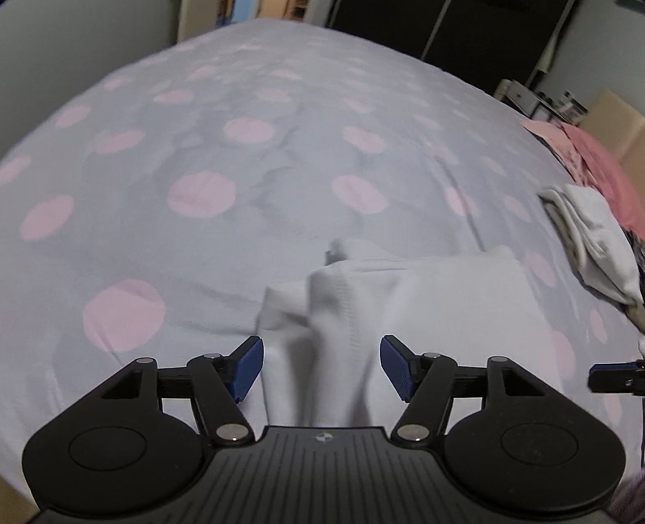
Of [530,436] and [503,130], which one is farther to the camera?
[503,130]

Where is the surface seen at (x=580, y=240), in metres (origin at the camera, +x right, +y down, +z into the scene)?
(0.488, -0.043, 0.424)

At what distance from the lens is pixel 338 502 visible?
42mm

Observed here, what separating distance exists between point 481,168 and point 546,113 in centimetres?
147.3

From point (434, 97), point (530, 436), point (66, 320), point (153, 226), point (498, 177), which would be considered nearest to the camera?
point (530, 436)

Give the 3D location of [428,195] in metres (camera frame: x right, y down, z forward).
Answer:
(0.146, -0.092, 0.399)

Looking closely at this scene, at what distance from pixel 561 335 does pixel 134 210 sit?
54.0 centimetres

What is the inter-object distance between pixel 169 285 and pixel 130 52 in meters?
1.746

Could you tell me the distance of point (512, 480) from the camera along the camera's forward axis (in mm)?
38

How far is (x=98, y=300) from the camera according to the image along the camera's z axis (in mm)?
197

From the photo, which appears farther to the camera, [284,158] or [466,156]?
[466,156]

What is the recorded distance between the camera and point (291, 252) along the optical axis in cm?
27.8

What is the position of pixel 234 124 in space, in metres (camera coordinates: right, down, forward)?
(-0.124, -0.194, 0.388)

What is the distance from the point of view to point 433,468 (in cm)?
4.8

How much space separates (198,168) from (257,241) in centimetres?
12.7

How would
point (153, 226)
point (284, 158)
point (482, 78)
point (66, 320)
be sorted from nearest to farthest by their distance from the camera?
point (66, 320) → point (153, 226) → point (284, 158) → point (482, 78)

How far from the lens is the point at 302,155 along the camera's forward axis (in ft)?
1.238

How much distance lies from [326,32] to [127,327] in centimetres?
140.1

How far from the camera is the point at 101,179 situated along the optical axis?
0.270 meters

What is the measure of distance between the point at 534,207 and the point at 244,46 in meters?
0.834

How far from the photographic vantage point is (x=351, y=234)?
31.1 centimetres

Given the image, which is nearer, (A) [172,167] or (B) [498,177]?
(A) [172,167]

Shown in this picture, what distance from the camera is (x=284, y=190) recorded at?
327 millimetres
